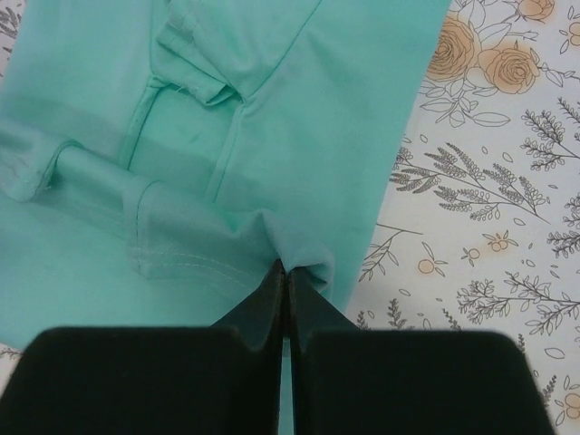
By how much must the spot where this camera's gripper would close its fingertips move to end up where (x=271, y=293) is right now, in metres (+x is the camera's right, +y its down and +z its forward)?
(-0.004, 0.002, -0.046)

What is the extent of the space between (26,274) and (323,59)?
0.209 meters

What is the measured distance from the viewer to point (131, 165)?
0.213m

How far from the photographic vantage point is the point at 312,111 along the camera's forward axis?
20.0 centimetres

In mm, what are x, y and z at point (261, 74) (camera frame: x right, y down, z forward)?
(-16, -82, 198)

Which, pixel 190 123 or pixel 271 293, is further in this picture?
pixel 190 123

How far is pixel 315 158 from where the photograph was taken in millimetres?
200

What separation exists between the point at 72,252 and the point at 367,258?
6.65 inches

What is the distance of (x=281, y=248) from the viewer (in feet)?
0.480

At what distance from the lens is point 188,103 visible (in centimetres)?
21.2

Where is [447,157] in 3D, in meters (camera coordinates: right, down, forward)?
(0.090, -0.037, 0.203)

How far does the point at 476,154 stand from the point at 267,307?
168 millimetres

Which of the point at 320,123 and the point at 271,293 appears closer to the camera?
the point at 271,293

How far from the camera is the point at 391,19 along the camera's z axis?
0.196 meters

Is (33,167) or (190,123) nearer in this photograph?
(33,167)

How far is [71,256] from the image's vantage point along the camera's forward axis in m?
0.201

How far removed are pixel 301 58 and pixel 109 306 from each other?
0.177 metres

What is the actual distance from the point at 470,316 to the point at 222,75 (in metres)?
0.194

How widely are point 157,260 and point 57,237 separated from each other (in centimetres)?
6.6

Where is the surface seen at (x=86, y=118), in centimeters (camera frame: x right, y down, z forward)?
(-12.4, -6.3, 21.4)

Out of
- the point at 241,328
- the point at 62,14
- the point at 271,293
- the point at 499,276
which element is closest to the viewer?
the point at 241,328

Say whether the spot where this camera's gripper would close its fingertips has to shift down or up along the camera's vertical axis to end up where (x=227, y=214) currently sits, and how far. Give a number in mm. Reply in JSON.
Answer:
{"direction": "up", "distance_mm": 23}

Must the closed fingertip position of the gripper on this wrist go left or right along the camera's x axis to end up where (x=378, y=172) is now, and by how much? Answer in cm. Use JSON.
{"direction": "right", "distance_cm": 5.0}

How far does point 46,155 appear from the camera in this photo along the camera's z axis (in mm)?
177

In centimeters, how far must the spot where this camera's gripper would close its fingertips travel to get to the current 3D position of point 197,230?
4.9

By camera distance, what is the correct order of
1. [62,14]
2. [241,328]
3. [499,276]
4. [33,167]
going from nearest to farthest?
[241,328]
[33,167]
[499,276]
[62,14]

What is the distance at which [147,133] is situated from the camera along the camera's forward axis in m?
0.213
